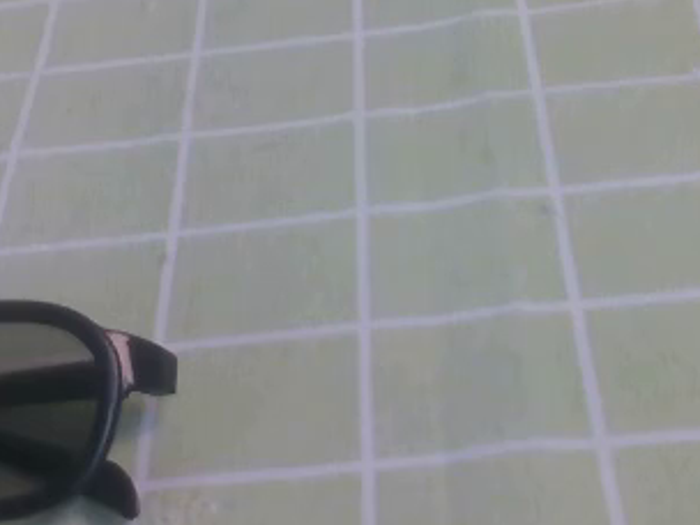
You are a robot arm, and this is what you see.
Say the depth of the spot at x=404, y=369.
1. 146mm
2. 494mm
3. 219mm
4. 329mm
4
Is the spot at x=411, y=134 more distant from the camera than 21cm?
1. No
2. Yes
2
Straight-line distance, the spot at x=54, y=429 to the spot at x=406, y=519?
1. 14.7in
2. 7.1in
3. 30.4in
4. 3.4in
4
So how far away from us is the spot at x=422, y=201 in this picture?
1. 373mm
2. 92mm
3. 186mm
1
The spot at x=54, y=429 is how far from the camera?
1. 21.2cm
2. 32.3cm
2
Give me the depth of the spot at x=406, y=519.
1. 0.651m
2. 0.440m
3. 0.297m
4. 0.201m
3
